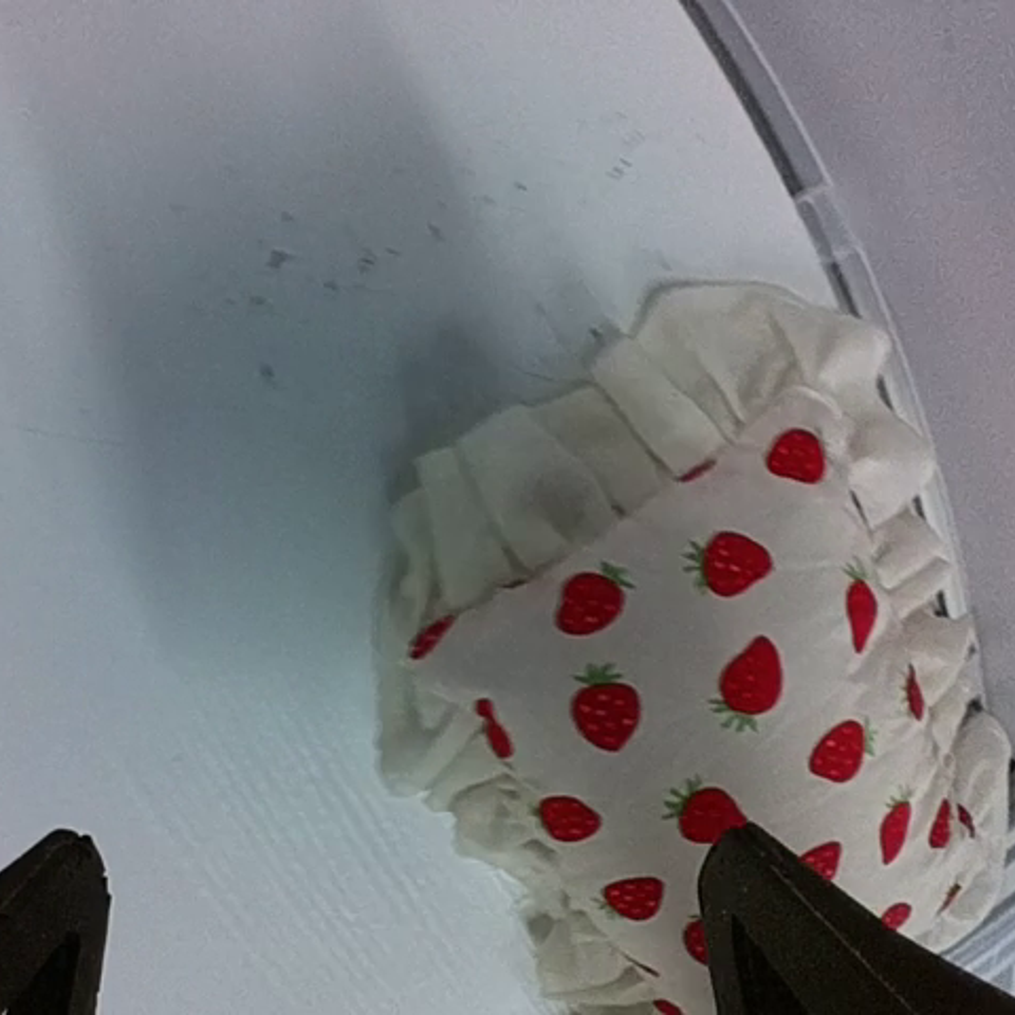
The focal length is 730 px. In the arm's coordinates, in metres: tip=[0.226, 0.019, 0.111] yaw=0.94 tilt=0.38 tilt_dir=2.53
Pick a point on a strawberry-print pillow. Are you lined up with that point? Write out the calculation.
Strawberry-print pillow: pixel (700, 677)
Going straight down, the gripper lands at: (408, 674)
Gap right in the picture ~ 0.069 m
Gap up in the picture ~ 0.005 m
Picture right, in the arm's axes = (cos(yaw), sin(yaw)) = (cos(0.94), sin(0.94)) = (0.590, 0.808)
Picture up, in the arm's axes = (-sin(yaw), cos(yaw)) = (-0.808, 0.590)
Move = gap right * picture right + gap up * picture up = 0.069 * (0.590, 0.808) + 0.005 * (-0.808, 0.590) = (0.037, 0.059) m
Target = tip + move = (0.226, 0.019) + (0.037, 0.059) = (0.263, 0.078) m
Length of the move = sqrt(0.037**2 + 0.059**2) = 0.070 m
Lined up (within 0.02 m)? 0.070 >= 0.02, so no
